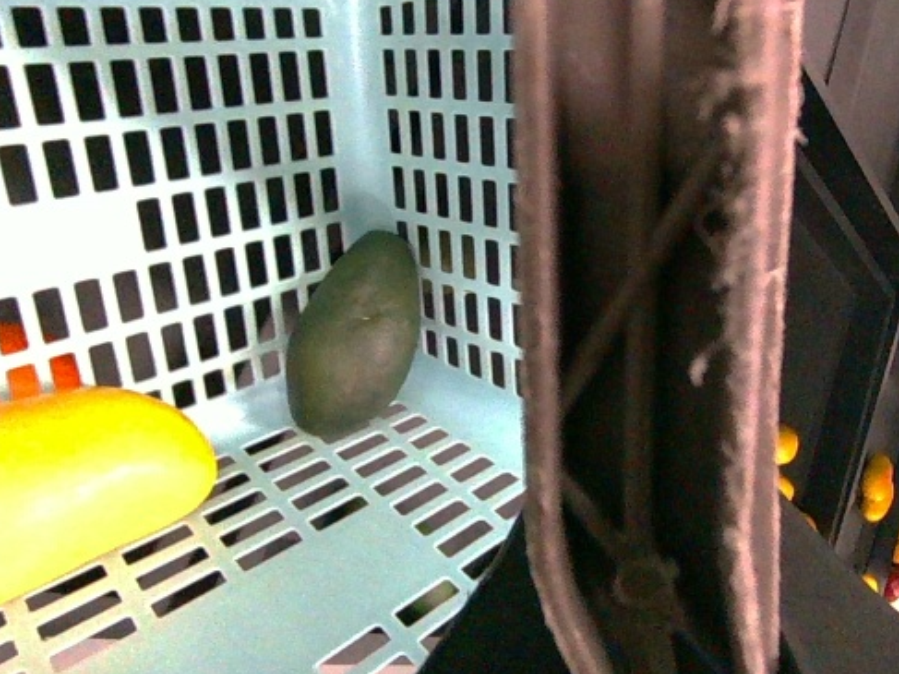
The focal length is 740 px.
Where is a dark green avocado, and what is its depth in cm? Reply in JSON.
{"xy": [351, 337], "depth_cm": 32.0}
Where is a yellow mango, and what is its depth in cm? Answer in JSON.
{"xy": [65, 512], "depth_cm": 23.3}
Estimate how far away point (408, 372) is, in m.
0.359
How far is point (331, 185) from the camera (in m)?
0.343
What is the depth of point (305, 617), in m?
0.249
